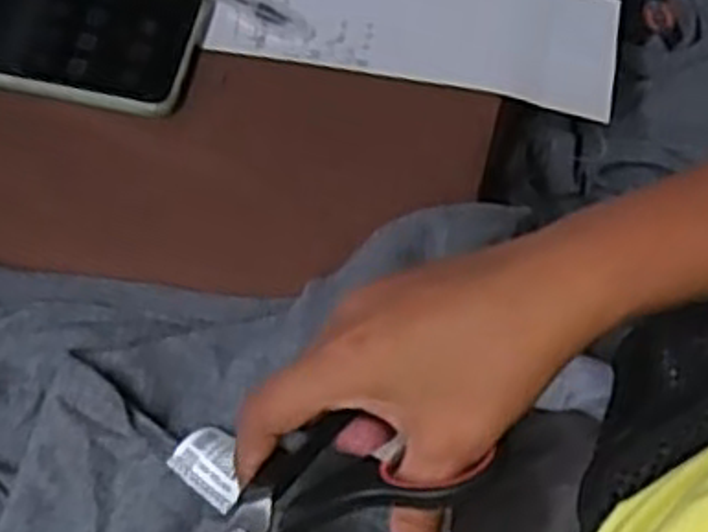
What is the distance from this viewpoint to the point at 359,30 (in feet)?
1.835

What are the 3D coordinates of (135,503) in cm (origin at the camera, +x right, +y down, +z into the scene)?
(-9.0, 9.8, 43.8)

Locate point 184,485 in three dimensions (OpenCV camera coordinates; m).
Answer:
(-0.070, 0.091, 0.440)

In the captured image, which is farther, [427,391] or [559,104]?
[559,104]

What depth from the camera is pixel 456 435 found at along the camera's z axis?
36.2 cm

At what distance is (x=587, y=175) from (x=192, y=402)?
0.277m

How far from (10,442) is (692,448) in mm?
285

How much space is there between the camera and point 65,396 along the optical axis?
45.4cm

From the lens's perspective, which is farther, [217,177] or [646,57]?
[646,57]

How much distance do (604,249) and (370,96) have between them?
0.218m

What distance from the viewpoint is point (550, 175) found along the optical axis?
62.3 centimetres

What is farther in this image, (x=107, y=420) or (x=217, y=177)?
(x=217, y=177)

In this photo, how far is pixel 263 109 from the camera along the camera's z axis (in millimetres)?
539

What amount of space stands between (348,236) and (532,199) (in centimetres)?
15.8

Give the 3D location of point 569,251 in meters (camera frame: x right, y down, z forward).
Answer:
(0.073, -0.005, 0.362)

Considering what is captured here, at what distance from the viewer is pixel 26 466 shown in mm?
446

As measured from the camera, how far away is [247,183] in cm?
52.3

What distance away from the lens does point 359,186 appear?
52.8 cm

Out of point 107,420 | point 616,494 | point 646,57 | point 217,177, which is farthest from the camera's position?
point 646,57

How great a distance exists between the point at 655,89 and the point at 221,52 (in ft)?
0.823

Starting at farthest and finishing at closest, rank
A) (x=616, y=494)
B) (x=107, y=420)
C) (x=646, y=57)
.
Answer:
(x=646, y=57), (x=107, y=420), (x=616, y=494)

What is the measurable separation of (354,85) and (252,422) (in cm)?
22.8

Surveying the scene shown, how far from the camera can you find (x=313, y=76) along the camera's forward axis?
1.804ft
